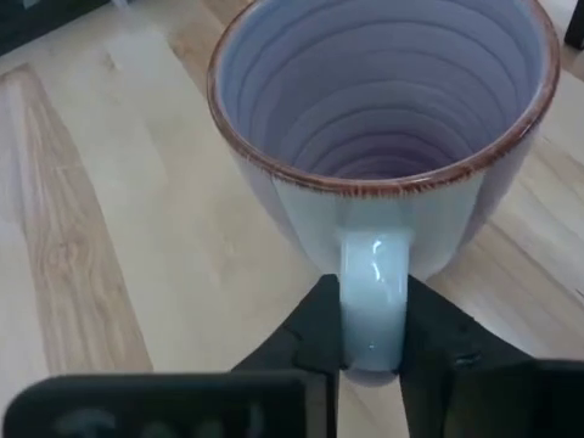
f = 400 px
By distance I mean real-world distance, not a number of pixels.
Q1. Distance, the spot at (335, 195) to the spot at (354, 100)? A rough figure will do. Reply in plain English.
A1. Approximately 7cm.

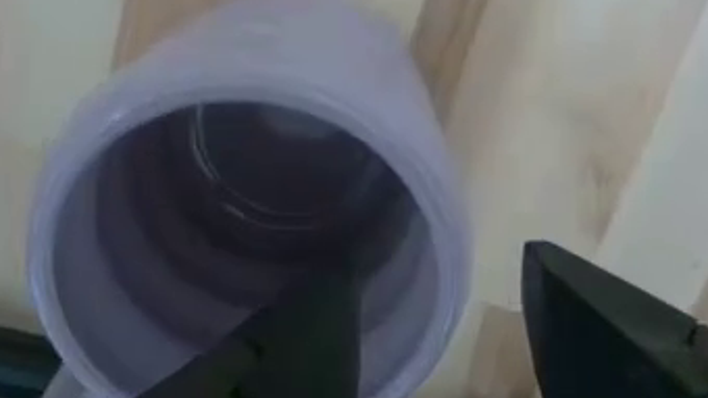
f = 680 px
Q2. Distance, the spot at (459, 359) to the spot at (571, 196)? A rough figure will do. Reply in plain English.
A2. Approximately 8cm.

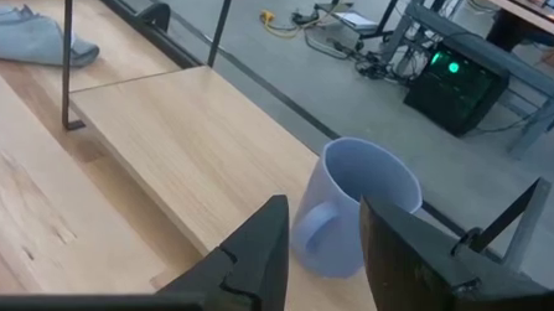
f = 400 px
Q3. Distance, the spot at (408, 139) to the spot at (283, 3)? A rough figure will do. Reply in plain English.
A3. Approximately 182cm.

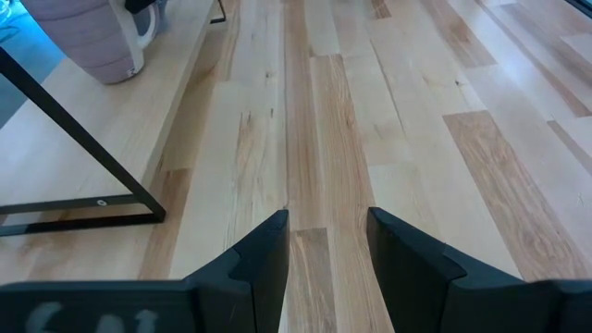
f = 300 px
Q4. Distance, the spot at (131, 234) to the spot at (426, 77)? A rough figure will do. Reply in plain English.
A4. Approximately 36cm.

